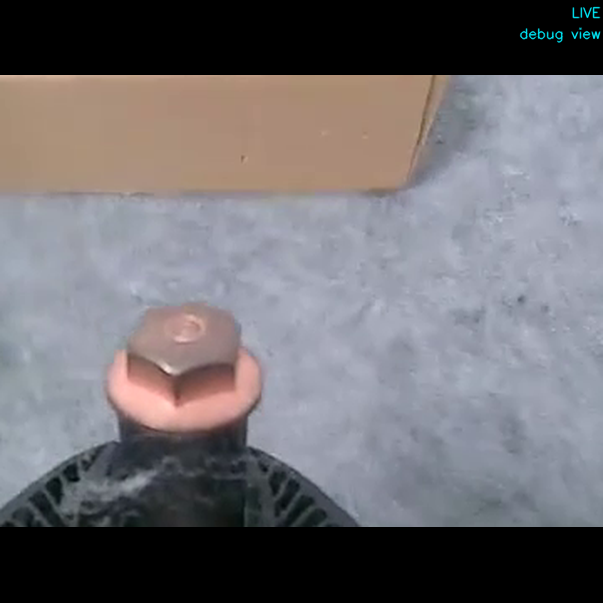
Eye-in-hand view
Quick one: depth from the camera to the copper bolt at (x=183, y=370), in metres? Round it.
0.11 meters

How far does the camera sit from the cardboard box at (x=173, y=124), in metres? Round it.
0.29 meters

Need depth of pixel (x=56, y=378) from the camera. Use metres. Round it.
0.28 meters

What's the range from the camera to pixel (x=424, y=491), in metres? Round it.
0.26 meters

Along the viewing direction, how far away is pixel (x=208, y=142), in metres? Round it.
0.30 meters

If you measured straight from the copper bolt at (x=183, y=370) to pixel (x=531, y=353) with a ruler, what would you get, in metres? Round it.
0.21 meters

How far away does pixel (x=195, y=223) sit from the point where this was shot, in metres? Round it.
0.32 meters

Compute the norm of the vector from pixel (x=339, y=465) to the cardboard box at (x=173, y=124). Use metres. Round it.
0.14 meters

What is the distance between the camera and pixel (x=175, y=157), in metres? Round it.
0.31 meters

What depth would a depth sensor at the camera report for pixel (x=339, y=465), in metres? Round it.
0.27 meters

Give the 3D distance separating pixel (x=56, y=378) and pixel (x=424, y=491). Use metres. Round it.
0.14 meters

